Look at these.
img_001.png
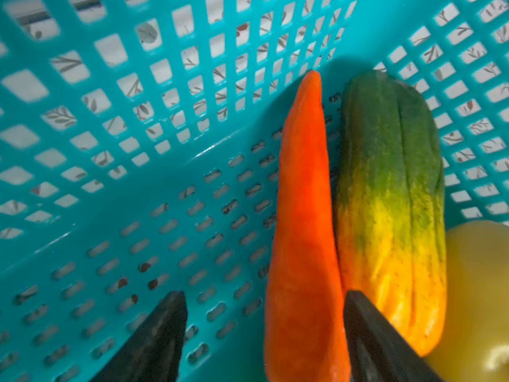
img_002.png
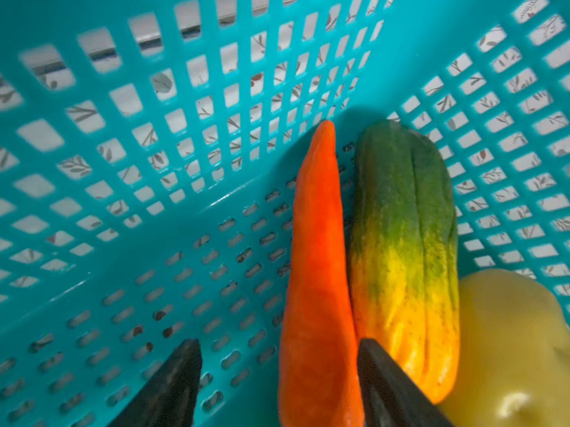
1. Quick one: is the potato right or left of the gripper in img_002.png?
right
